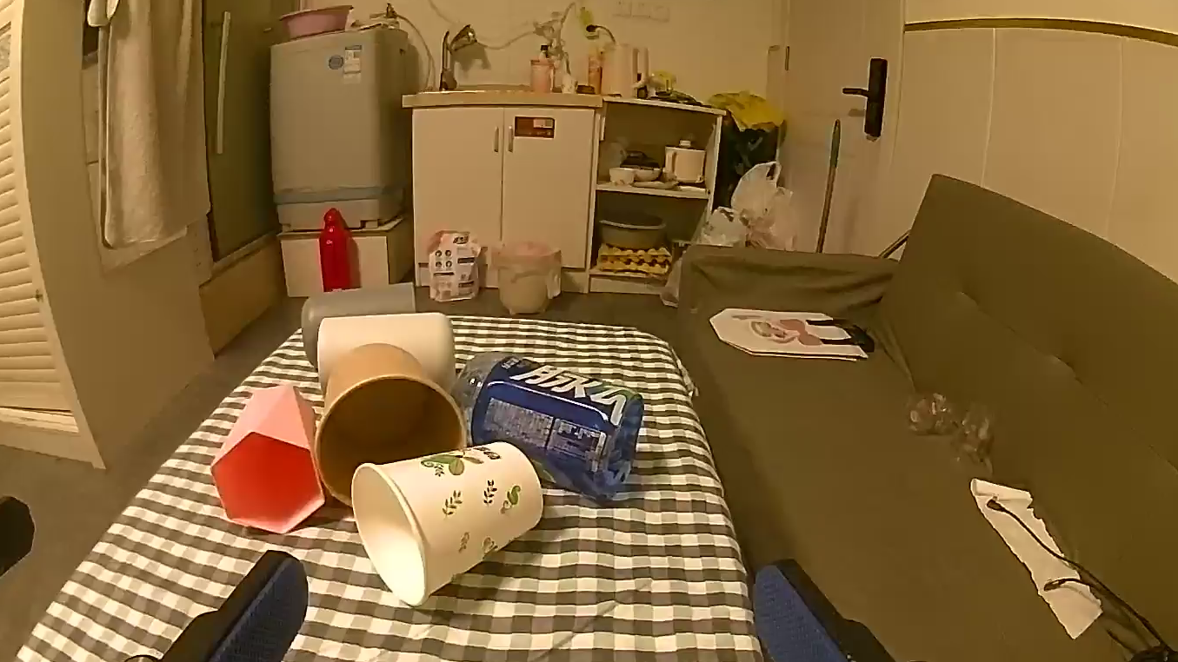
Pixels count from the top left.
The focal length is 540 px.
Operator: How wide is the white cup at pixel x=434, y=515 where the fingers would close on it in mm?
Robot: 58
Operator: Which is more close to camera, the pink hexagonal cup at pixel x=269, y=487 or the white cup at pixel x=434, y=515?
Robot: white cup
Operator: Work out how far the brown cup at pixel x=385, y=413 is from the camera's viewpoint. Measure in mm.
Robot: 325
